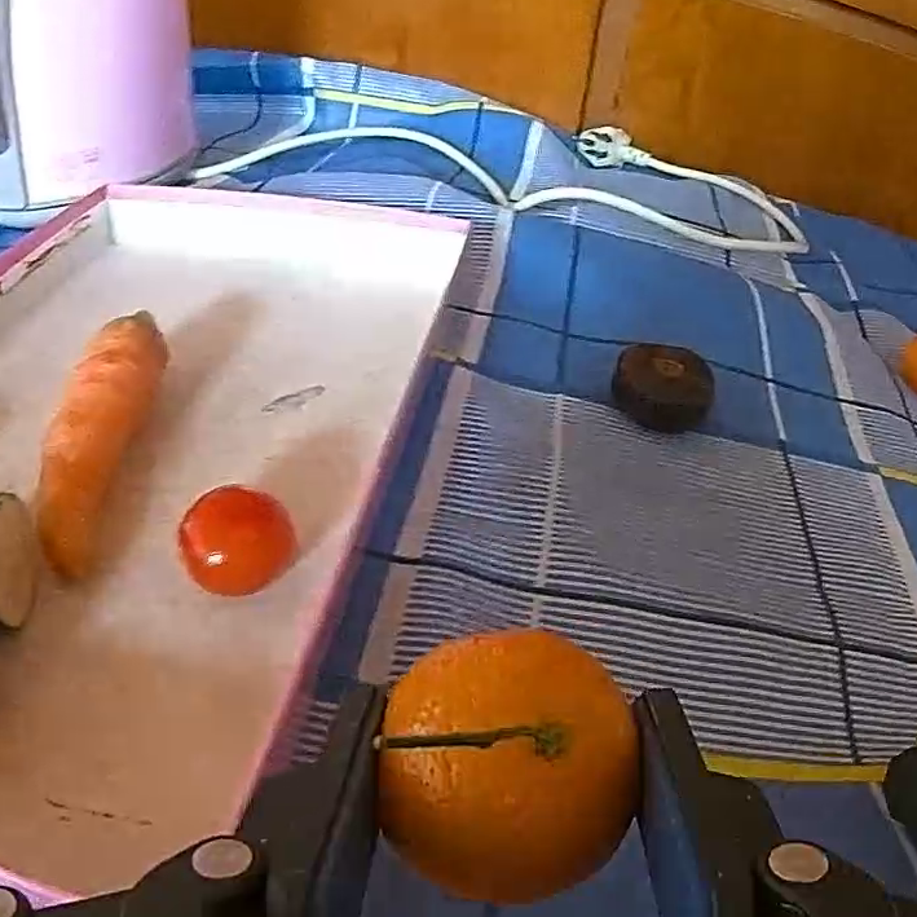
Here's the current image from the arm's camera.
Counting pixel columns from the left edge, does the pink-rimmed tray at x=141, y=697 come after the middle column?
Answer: No.
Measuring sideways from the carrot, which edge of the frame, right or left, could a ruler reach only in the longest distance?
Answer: Right.
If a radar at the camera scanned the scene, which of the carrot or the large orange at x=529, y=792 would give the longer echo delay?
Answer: The carrot.
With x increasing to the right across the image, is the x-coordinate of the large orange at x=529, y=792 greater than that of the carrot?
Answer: Yes.
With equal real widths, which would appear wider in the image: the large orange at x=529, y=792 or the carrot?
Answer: The large orange.
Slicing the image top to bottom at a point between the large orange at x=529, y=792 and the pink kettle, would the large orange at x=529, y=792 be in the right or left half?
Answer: Right.
